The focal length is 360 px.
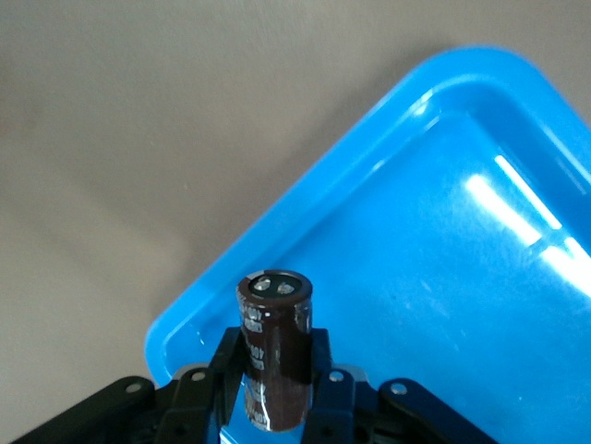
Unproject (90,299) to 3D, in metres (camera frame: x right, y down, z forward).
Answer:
(-0.150, 0.053, 0.257)

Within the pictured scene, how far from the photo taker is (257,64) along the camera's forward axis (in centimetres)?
19.1

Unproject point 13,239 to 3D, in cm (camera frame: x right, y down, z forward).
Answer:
(-20.7, 1.0, 25.7)

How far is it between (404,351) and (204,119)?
0.180 meters

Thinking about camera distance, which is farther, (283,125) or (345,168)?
(283,125)

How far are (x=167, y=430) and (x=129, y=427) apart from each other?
2.8 cm

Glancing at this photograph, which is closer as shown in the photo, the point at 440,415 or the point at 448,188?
the point at 440,415

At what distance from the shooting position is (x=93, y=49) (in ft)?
0.681

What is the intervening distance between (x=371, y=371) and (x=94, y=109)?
0.235 meters

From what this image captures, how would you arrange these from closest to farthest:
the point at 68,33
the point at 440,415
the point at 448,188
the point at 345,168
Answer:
1. the point at 440,415
2. the point at 345,168
3. the point at 448,188
4. the point at 68,33

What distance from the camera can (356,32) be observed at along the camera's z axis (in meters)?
0.177

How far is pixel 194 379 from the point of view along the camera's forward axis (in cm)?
11.7

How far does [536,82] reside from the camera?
0.141 m

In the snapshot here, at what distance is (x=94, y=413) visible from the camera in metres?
0.097

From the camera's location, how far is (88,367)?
276mm

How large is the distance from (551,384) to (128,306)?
0.271 m

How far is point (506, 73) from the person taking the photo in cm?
14.2

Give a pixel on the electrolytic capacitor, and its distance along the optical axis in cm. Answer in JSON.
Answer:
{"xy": [274, 324], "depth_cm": 13.3}
